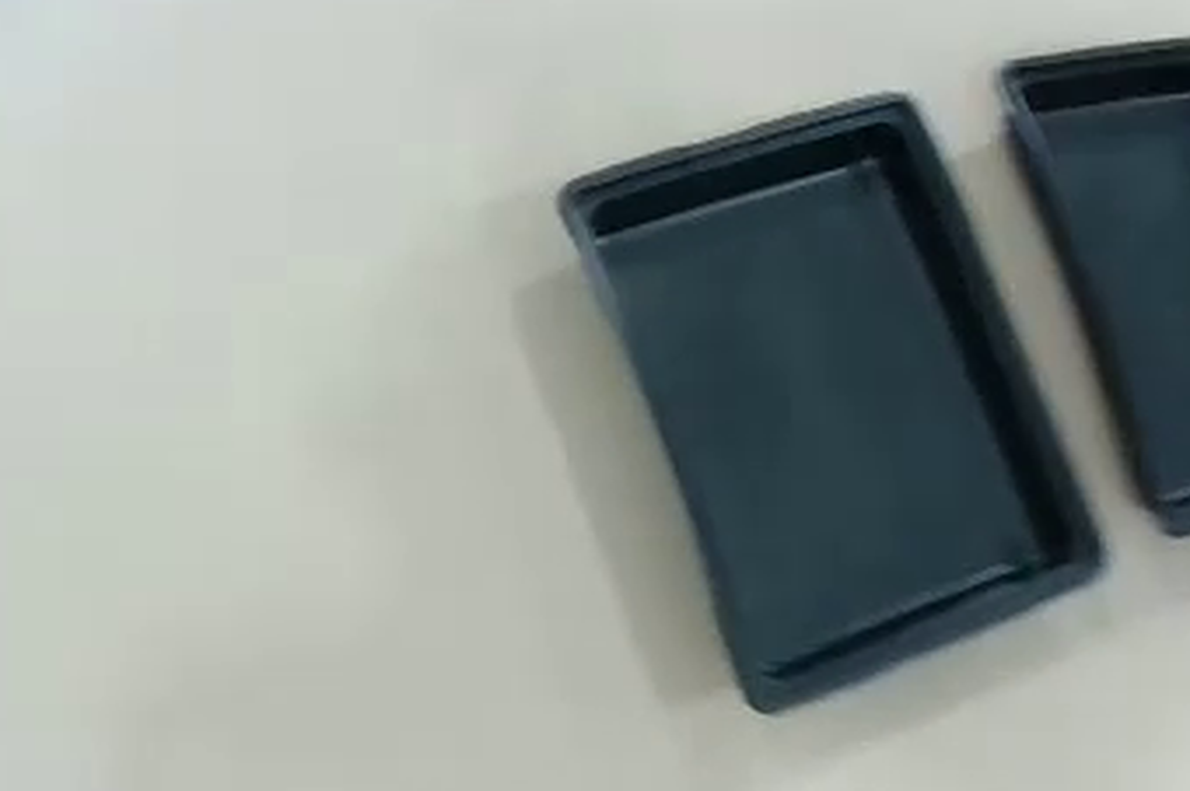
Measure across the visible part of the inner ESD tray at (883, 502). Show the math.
Physical span ≈ 18.7 cm
Edge pixels: (739, 136), (932, 647)
Span in pixels = √((932 − 739)² + (647 − 136)²) = 546 px
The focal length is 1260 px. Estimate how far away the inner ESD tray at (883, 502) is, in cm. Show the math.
Distance = focal length × physical span / span in pixels = 1260 × 18.7 / 546 = 43.2 cm
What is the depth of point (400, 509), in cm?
41.9
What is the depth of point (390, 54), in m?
0.439
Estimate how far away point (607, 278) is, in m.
0.436
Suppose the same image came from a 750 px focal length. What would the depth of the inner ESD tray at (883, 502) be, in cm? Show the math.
Distance = focal length × physical span / span in pixels = 750 × 18.7 / 546 = 25.7 cm
